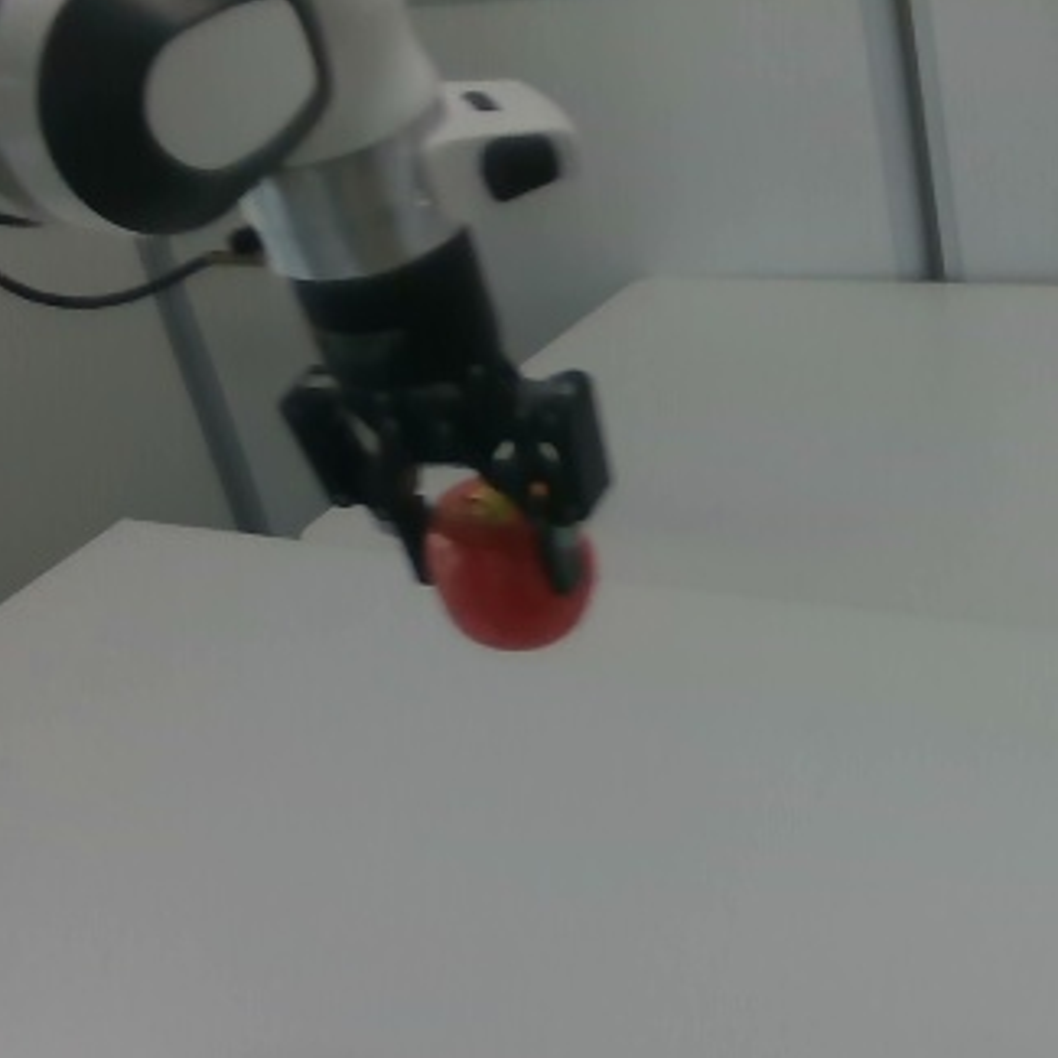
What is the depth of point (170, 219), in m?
0.661
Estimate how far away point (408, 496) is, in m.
0.887
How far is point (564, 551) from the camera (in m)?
0.864
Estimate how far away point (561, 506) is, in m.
0.845
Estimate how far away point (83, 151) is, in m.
0.632
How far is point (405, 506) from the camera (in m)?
0.884
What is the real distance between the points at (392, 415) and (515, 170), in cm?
12.1
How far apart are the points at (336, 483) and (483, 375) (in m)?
0.107
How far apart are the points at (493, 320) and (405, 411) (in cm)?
5.8
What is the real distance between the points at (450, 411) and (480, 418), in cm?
1.2
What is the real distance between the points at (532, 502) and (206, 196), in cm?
21.7
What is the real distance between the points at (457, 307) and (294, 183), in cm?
8.3
